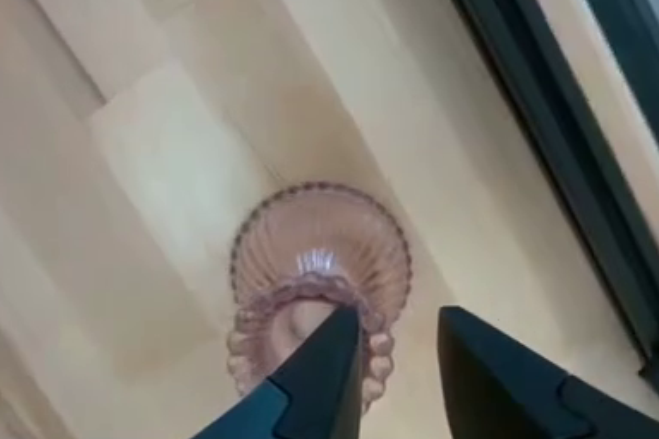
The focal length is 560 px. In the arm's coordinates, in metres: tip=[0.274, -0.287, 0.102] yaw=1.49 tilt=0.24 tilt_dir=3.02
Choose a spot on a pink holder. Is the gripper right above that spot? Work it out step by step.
Pink holder: pixel (321, 263)
Where the gripper would land: (385, 256)
Offset right in the image ≈ -0.024 m
Offset up in the image ≈ -0.002 m
Image right, in the arm's axes = (cos(yaw), sin(yaw)) = (cos(1.49), sin(1.49)) = (0.081, 0.997)
Image up, in the arm's axes = (-sin(yaw), cos(yaw)) = (-0.997, 0.081)
Move = offset right × image right + offset up × image up = -0.024 × (0.081, 0.997) + (-0.002) × (-0.997, 0.081) = (0.000, -0.024) m
Goal = tip + move = (0.274, -0.287) + (0.000, -0.024) = (0.274, -0.311) m
Length of the move = √(0.000² + (-0.024)²) = 0.024 m
Lined up (within 0.02 m)? 0.024 ≥ 0.02, so no
